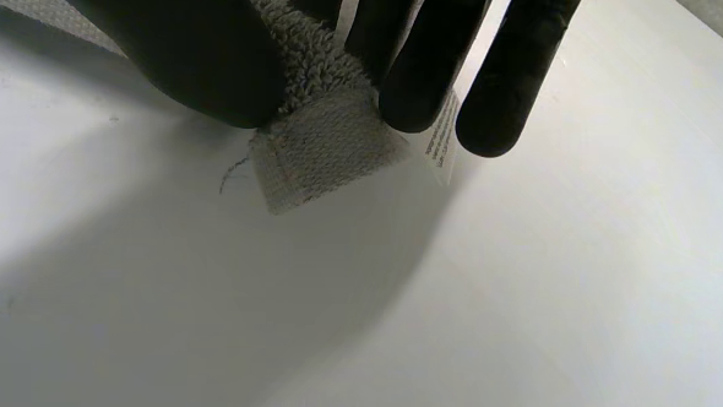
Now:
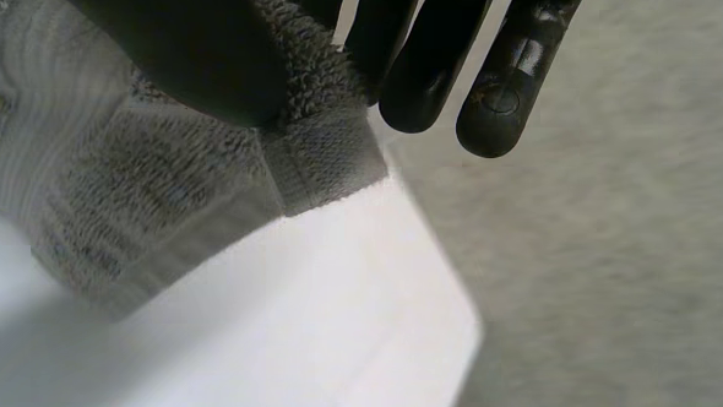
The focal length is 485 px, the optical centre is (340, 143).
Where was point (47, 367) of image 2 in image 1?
[324, 213]
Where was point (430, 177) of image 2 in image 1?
out of view
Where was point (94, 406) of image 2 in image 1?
[432, 275]
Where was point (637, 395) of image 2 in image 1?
out of view
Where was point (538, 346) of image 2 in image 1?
out of view
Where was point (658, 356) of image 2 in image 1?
out of view
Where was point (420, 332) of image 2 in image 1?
out of view
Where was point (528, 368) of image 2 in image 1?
out of view
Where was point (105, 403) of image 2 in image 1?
[447, 270]
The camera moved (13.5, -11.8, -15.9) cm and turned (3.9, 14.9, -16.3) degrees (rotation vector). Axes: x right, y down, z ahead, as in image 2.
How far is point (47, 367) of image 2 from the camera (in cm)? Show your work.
Same point in image 1: (324, 213)
Lens distortion: small
Without the rotation = (324, 213) rotated by (-3.9, -14.9, 16.3) degrees = (169, 225)
Shift in y = 225 − 367 = -142 px
Pixels from centre = 225 − 143 = 82 px
Depth = (focal length × move down − pixels from centre × move ahead) ÷ shift = (485 × (-11.8) − 82 × (-15.9)) ÷ (-142) = (-5723 − (-1303.8)) ÷ (-142) = -4419.2 ÷ (-142) = 31.1 cm
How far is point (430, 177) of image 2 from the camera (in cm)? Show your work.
Same point in image 1: out of view, so can't triangulate
Estimated depth ≈ 76.0 cm
